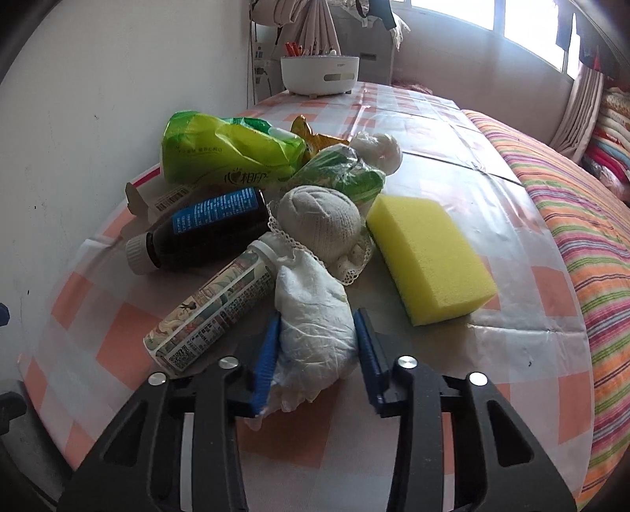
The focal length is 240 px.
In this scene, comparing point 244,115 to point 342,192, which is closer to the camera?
point 342,192

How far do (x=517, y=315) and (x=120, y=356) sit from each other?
0.287 metres

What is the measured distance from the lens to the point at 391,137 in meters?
0.192

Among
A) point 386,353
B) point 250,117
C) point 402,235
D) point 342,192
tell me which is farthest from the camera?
point 250,117

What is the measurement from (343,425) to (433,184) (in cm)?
24.9

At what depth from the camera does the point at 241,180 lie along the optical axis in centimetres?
17.7

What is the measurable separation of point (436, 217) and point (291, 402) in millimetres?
141

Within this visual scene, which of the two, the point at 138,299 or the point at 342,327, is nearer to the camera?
the point at 342,327

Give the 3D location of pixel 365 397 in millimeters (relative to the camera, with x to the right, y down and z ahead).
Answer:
(25, 72, 108)

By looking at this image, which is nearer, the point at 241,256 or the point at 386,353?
the point at 386,353

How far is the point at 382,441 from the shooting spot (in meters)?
0.091

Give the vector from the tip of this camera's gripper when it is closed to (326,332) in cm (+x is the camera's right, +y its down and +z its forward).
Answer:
(0.3, -0.6, -3.2)

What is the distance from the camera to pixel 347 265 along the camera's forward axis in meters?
0.145

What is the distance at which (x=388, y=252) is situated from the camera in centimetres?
14.4

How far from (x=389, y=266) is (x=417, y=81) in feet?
6.467

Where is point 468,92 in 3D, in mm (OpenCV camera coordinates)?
(1197, -1306, 1288)

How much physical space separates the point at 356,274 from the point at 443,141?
353mm

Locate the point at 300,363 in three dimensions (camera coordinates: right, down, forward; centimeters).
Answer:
(-0.6, 4.2, 9.0)

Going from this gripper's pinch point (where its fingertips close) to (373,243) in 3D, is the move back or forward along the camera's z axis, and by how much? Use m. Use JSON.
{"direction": "forward", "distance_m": 0.034}

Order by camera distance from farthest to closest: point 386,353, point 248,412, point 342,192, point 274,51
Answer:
point 274,51
point 342,192
point 386,353
point 248,412

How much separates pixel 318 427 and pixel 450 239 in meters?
0.133

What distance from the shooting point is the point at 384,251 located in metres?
0.149

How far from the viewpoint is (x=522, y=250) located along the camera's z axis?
175 millimetres

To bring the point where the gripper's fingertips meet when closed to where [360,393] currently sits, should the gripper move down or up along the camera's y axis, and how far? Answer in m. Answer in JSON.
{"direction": "down", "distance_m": 0.034}

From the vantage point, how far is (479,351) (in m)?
0.119

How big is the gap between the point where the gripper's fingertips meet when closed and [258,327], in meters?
0.036

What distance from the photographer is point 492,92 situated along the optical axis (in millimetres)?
1198
